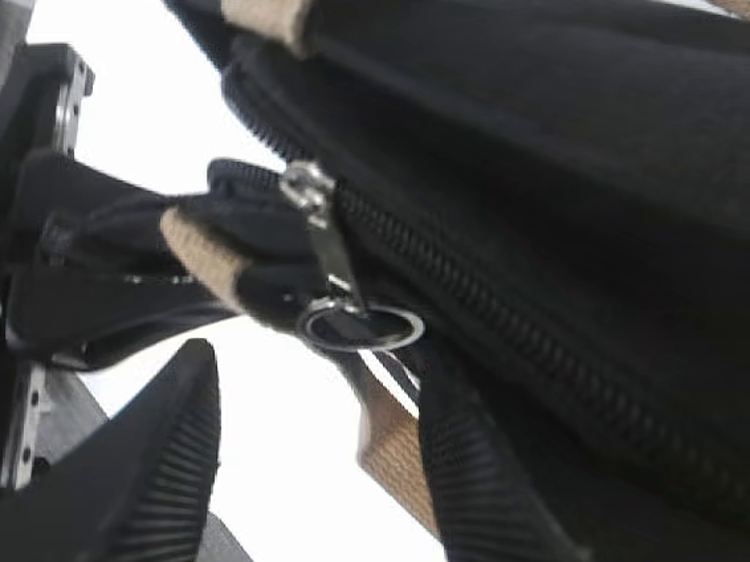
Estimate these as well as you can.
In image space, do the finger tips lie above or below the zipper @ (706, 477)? above
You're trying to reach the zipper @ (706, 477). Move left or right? right
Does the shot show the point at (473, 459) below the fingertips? yes
